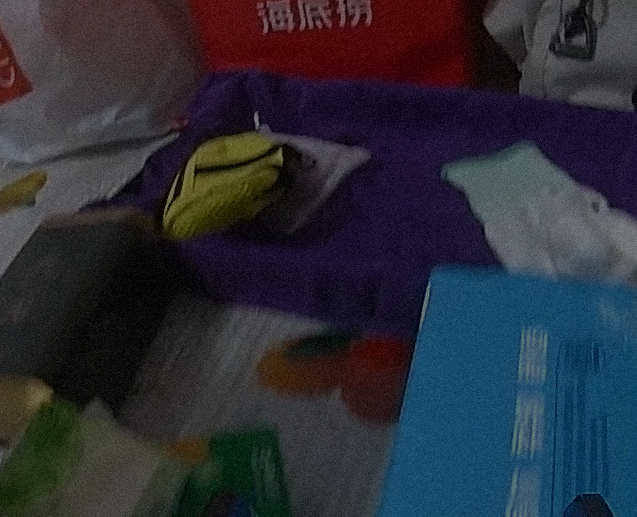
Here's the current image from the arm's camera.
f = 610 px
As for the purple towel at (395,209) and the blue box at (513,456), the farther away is the purple towel.
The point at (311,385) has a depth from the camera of 285 mm.
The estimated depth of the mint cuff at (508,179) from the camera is 364 mm.
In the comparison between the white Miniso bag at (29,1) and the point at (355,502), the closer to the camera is the point at (355,502).
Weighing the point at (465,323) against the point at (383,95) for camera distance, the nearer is the point at (465,323).
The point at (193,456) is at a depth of 220 mm.
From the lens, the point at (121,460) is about 196 mm away.
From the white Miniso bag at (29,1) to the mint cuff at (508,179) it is 394 mm.
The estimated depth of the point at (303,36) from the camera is 476 mm.
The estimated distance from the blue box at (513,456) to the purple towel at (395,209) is 223 mm.
